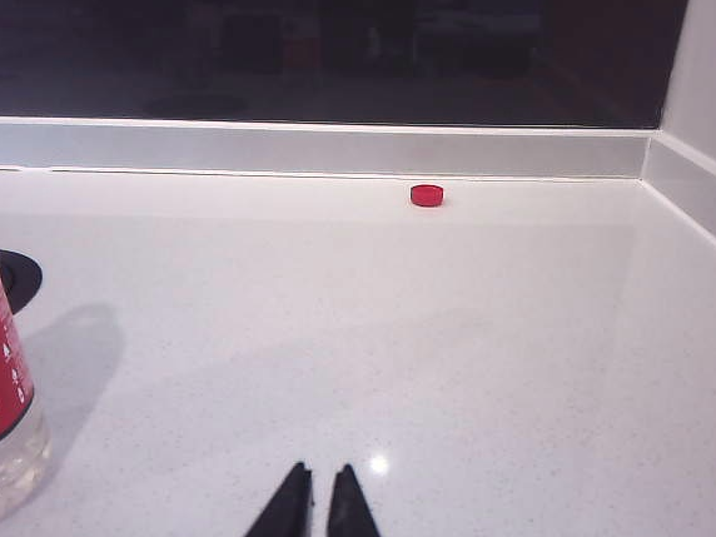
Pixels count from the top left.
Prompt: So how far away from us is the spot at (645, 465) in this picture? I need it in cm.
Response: ~25.6 centimetres

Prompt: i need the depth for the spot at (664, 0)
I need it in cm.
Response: ~59.7 centimetres

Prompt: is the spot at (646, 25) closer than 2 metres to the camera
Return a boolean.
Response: true

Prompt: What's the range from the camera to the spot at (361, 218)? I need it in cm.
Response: ~53.3 centimetres

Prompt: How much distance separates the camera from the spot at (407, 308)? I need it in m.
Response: ~0.382 metres

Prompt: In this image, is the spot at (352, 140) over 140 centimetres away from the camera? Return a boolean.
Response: false

